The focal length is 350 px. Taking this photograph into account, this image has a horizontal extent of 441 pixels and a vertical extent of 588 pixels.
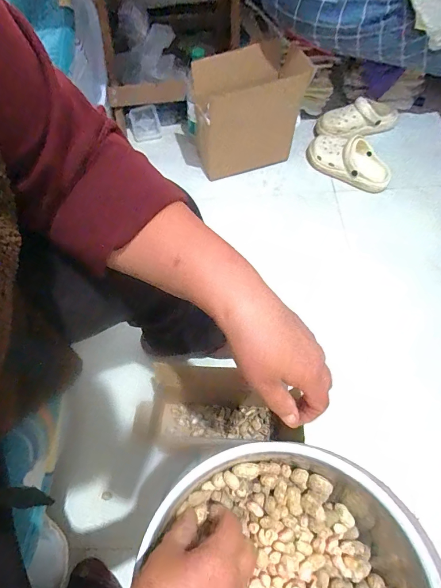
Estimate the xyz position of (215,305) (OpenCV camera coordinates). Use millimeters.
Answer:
(-5, 11, 271)

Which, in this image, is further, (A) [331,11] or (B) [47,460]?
(A) [331,11]

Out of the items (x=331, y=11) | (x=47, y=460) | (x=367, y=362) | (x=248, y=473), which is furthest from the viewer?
(x=367, y=362)

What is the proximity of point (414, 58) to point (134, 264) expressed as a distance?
37.53 inches

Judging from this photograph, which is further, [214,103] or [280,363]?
[214,103]

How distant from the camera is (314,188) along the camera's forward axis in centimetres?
98.4

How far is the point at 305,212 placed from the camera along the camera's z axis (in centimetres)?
97.5

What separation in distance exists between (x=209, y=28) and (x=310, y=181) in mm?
657

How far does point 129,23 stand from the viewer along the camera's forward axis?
986 mm

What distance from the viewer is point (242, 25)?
110.3 cm

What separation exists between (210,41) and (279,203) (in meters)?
0.68

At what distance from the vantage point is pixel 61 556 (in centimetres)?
48.1

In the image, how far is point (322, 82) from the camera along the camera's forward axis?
1.04m

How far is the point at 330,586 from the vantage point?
12.48 inches

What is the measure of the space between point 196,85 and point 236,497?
861 mm

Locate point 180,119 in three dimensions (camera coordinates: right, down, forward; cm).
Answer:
(-12.5, -49.0, 106.1)

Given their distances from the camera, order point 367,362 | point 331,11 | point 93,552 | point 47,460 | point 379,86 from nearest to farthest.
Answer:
point 47,460, point 93,552, point 331,11, point 367,362, point 379,86

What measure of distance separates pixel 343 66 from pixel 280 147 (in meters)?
0.27

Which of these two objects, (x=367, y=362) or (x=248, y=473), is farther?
(x=367, y=362)

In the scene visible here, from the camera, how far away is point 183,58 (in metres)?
0.94

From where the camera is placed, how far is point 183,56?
36.63 inches

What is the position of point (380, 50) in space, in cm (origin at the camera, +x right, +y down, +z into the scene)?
(33.9, -52.1, 87.5)

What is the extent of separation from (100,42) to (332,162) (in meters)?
0.68
